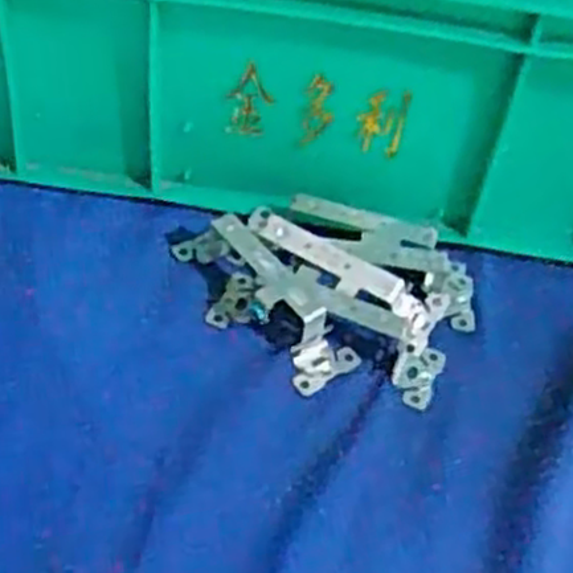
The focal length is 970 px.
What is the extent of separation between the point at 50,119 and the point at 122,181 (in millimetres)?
46

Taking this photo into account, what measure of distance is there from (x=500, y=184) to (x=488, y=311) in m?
0.061

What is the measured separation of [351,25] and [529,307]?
164 millimetres

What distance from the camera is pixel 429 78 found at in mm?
423

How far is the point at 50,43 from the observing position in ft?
1.420

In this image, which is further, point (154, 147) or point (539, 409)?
point (154, 147)

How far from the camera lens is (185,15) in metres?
0.408

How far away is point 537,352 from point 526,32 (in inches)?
5.76

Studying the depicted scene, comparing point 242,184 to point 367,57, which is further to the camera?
point 242,184

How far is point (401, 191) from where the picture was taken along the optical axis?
1.572 ft

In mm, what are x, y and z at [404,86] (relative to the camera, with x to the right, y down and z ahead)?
(52, -88, 428)

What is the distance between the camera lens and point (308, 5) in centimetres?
39.6

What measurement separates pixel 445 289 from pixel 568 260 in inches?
2.91

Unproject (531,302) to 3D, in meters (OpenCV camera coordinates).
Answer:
(0.119, 0.008, 0.474)

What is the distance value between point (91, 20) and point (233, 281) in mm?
132

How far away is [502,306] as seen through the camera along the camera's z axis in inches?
18.58

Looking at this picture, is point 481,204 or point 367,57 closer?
point 367,57

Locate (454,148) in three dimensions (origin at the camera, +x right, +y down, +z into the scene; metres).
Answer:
(0.079, -0.064, 0.455)

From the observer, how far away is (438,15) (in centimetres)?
39.3

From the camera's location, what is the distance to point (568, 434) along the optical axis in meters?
0.421

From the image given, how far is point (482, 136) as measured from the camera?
44.8 cm
